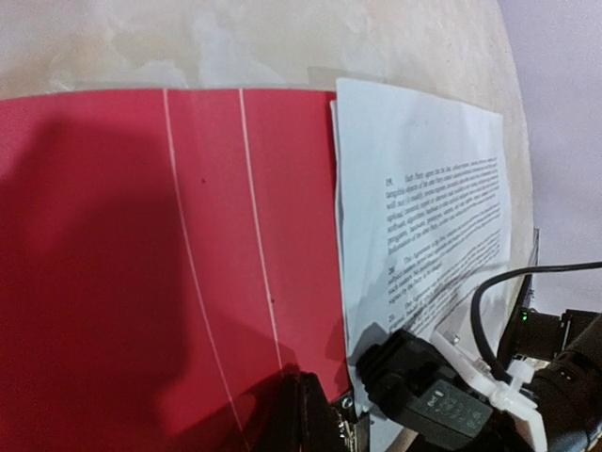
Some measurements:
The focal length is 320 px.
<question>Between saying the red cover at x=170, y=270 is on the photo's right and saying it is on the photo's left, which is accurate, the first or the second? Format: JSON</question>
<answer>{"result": "the second"}</answer>
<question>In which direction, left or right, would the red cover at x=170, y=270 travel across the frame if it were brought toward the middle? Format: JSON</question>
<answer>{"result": "right"}</answer>
